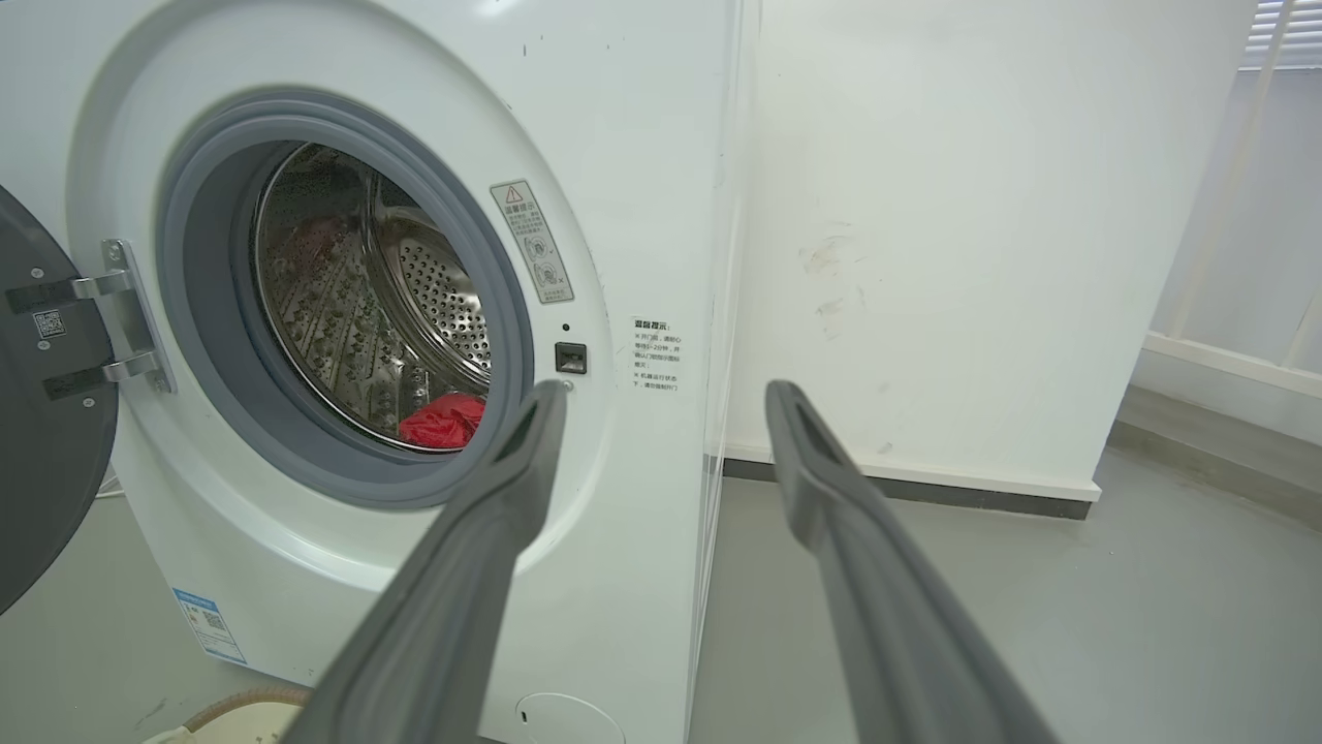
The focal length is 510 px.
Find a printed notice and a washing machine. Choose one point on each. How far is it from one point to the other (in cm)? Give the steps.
Printed notice: pixel (516, 199), depth ≈ 32.4 cm
Washing machine: pixel (369, 210), depth ≈ 71.8 cm
Difference across the image ≈ 33.9 cm
Depth difference = 71.8 − 32.4 = 39.4 cm
Straight-line distance = √(difference across the image² + depth difference²) = √(33.9² + 39.4²) = 52.0 cm
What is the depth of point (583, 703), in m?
0.479
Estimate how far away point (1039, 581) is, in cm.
79.3
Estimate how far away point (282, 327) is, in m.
0.529
